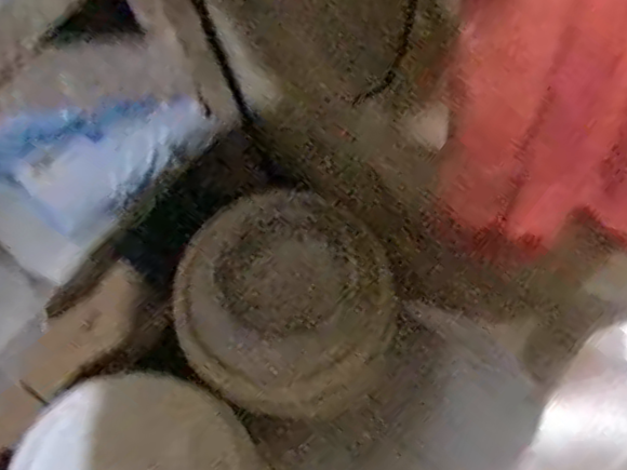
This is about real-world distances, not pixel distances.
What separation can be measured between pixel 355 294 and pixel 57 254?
380 mm

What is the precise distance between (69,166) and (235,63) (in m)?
0.219

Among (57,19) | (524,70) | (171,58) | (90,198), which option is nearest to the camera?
(524,70)

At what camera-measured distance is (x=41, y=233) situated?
903 millimetres

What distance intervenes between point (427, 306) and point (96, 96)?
1.669 ft

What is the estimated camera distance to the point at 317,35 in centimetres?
90.5

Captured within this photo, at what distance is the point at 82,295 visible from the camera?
38.78 inches

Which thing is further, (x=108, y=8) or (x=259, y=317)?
(x=259, y=317)

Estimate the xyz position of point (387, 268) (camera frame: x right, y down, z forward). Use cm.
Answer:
(10.4, 4.7, 101.8)

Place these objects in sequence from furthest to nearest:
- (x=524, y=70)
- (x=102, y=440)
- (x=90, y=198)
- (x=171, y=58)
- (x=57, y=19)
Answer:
1. (x=102, y=440)
2. (x=90, y=198)
3. (x=171, y=58)
4. (x=57, y=19)
5. (x=524, y=70)

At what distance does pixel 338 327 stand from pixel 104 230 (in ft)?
1.091

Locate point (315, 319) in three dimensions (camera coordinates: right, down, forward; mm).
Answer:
(4, 119, 1032)

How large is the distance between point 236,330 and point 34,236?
0.916 ft

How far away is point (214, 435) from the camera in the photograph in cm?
103.0

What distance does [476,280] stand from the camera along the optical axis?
1.013m

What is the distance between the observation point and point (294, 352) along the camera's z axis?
1.029 metres

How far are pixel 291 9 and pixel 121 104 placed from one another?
219 mm

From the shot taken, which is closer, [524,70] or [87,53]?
[524,70]

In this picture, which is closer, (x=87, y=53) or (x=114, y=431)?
(x=87, y=53)

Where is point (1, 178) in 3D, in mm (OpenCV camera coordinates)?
(-331, -58, 843)

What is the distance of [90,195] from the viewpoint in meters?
0.899

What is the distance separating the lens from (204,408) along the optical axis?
104.0 cm

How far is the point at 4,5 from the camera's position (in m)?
0.642
